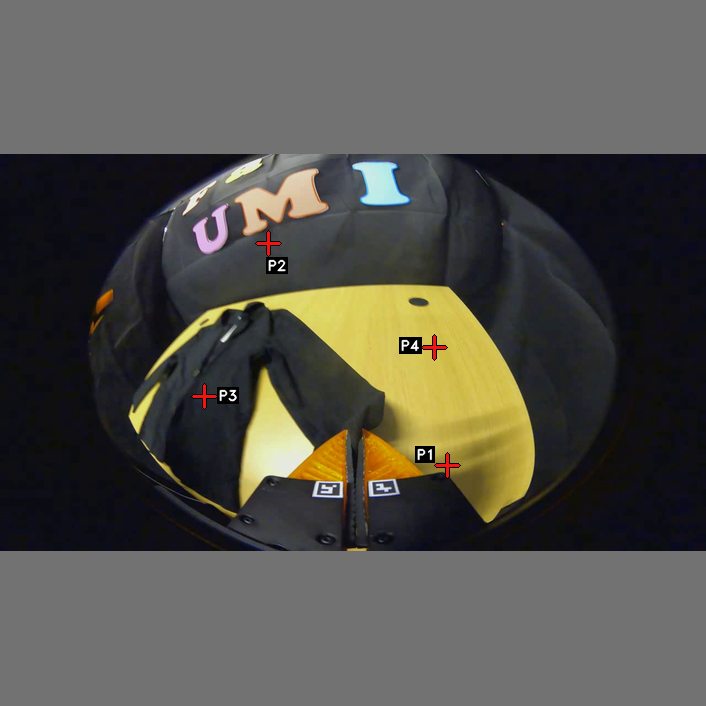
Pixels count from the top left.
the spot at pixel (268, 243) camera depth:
48.2 centimetres
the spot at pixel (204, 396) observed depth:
27.4 centimetres
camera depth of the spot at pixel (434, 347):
31.9 centimetres
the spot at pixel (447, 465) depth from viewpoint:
17.2 centimetres
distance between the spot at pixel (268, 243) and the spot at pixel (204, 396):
64.4 centimetres
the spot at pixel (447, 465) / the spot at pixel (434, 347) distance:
23.8 centimetres
